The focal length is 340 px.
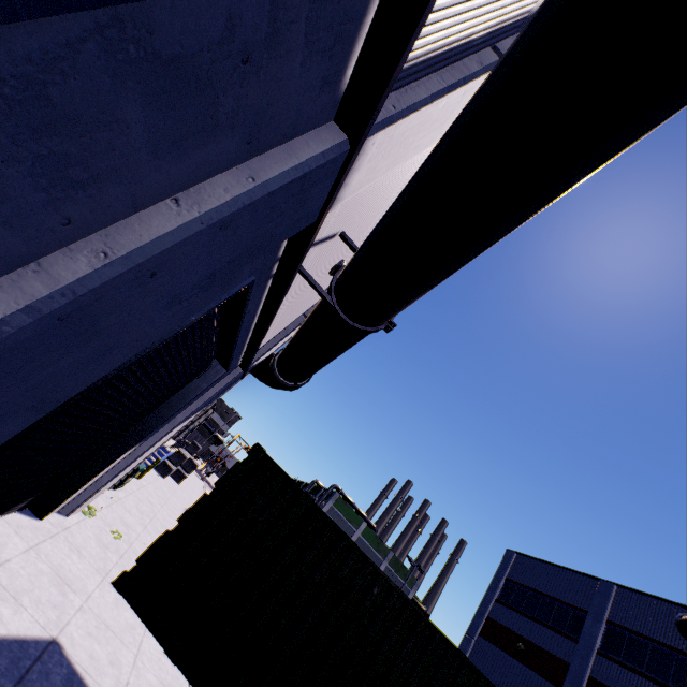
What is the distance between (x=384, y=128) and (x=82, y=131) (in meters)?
2.18

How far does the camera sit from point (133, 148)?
1.47 metres

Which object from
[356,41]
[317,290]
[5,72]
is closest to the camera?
[5,72]

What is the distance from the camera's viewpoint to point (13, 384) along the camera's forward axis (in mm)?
1840

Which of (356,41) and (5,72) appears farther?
(356,41)

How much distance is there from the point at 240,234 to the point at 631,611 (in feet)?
101

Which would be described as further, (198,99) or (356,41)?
(356,41)

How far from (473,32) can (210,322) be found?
15.4 feet

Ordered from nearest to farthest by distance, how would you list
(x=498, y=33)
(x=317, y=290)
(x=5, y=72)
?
1. (x=5, y=72)
2. (x=498, y=33)
3. (x=317, y=290)

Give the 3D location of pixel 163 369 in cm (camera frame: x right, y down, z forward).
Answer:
(-293, 43, 561)

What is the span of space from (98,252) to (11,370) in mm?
750

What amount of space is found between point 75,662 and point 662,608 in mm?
28791

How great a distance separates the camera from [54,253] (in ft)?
5.27

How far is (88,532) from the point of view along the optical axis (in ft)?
25.3

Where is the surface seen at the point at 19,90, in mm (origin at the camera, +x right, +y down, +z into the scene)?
(-963, -752, 1022)

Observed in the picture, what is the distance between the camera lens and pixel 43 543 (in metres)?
6.00

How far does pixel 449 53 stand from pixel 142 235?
3056 millimetres

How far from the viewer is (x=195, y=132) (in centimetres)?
165

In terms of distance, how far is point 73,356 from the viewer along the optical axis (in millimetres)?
2064

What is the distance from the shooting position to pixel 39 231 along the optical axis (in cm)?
146

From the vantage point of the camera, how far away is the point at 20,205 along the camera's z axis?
1309 millimetres

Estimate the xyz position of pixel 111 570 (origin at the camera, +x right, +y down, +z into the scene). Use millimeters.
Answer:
(-4902, 4789, 7246)

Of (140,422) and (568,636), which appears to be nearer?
(140,422)
